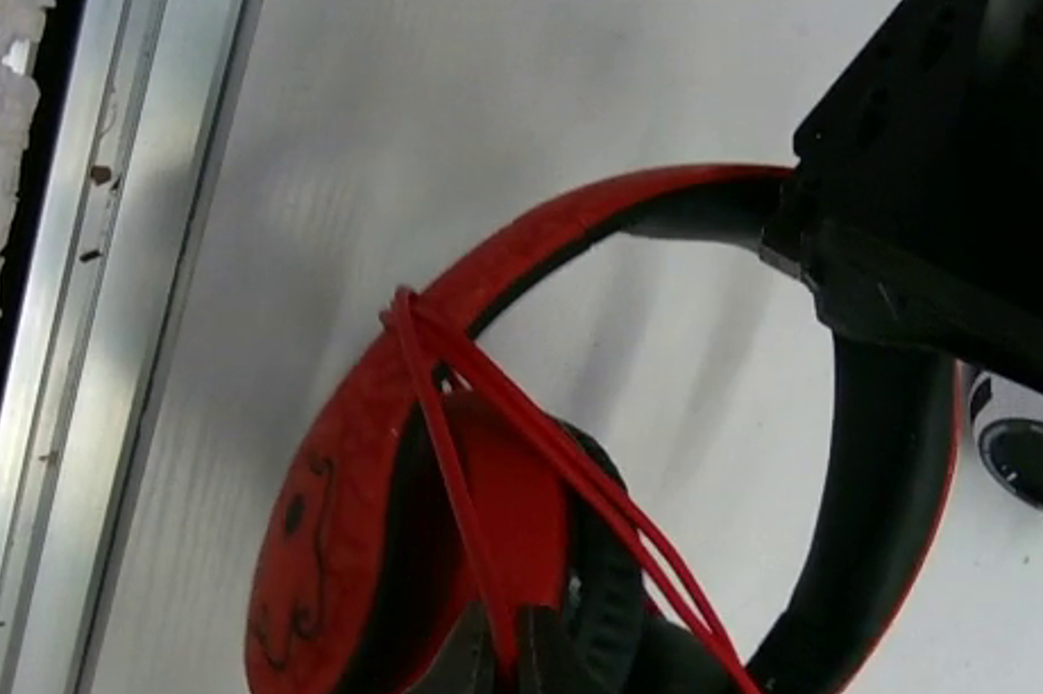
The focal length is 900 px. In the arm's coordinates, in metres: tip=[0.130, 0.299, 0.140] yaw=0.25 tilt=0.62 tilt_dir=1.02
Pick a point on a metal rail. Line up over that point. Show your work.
Metal rail: pixel (121, 302)
Going straight down, the gripper lands at: (441, 517)
Offset right in the picture ~ -0.042 m
Offset up in the picture ~ 0.017 m
Picture right, in the arm's axes = (cos(yaw), sin(yaw)) = (cos(0.25), sin(0.25)) = (0.969, 0.247)
Picture up, in the arm's axes = (-sin(yaw), cos(yaw)) = (-0.247, 0.969)
Move = offset right * picture right + offset up * picture up = -0.042 * (0.969, 0.247) + 0.017 * (-0.247, 0.969) = (-0.045, 0.006) m
New position = tip + move = (0.130, 0.299) + (-0.045, 0.006) = (0.085, 0.305) m
Distance to move = sqrt((-0.045)**2 + 0.006**2) = 0.045 m
Lined up already (within 0.02 m)? 0.045 >= 0.02, so no
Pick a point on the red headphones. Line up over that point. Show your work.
Red headphones: pixel (372, 536)
Going straight down, the gripper lands at: (441, 517)
Offset right in the picture ~ -0.014 m
Offset up in the picture ~ -0.001 m
Picture right, in the arm's axes = (cos(yaw), sin(yaw)) = (cos(0.25), sin(0.25)) = (0.969, 0.247)
Picture up, in the arm's axes = (-sin(yaw), cos(yaw)) = (-0.247, 0.969)
Move = offset right * picture right + offset up * picture up = -0.014 * (0.969, 0.247) + (-0.001) * (-0.247, 0.969) = (-0.013, -0.004) m
New position = tip + move = (0.130, 0.299) + (-0.013, -0.004) = (0.117, 0.295) m
Distance to move = sqrt((-0.013)**2 + (-0.004)**2) = 0.014 m
Lined up already (within 0.02 m)? 0.014 < 0.02, so yes
